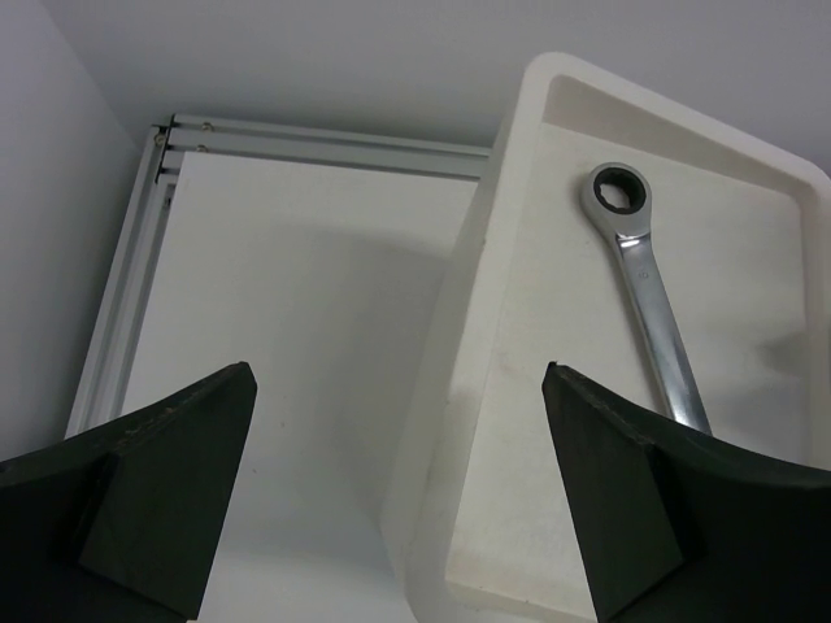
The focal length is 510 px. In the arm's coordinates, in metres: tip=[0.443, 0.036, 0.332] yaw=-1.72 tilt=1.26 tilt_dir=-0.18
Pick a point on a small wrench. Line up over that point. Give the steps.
Small wrench: at (625, 227)
Spot straight below the gripper: (375, 472)
Gap right in the image ≈ 0.119 m
Gap up in the image ≈ 0.098 m
Image right, in the arm's axes = (cos(yaw), sin(yaw)) = (cos(-1.72), sin(-1.72)) = (-0.149, -0.989)
Image up, in the arm's axes = (-sin(yaw), cos(yaw)) = (0.989, -0.149)
Move = gap right × image right + gap up × image up = 0.119 × (-0.149, -0.989) + 0.098 × (0.989, -0.149) = (0.079, -0.132) m
New position = tip + move = (0.443, 0.036) + (0.079, -0.132) = (0.522, -0.096) m
Length of the move = √(0.079² + (-0.132)²) = 0.154 m
Already lined up (within 0.02 m)? 0.154 ≥ 0.02, so no
